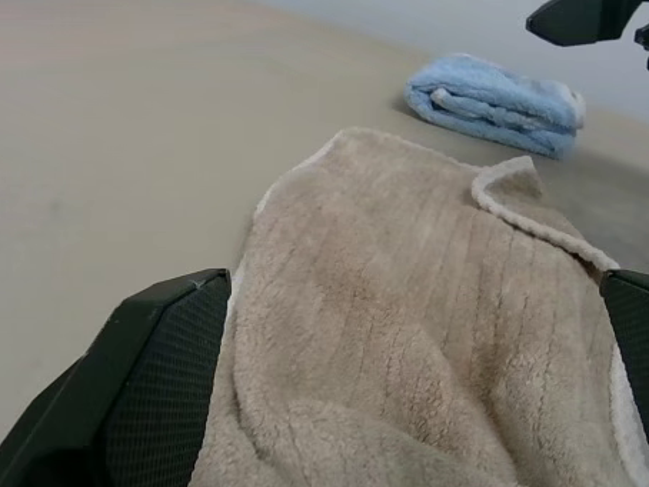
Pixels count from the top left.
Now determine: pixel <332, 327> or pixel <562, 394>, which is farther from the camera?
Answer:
Pixel <332, 327> is deeper.
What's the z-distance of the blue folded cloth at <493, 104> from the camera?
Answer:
Estimated at 45.8 cm.
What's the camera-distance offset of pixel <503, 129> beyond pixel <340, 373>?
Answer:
Depth difference is 27.7 cm.
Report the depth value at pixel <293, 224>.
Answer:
Close to 25.4 cm.
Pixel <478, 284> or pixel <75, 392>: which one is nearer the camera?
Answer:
That would be pixel <75, 392>.
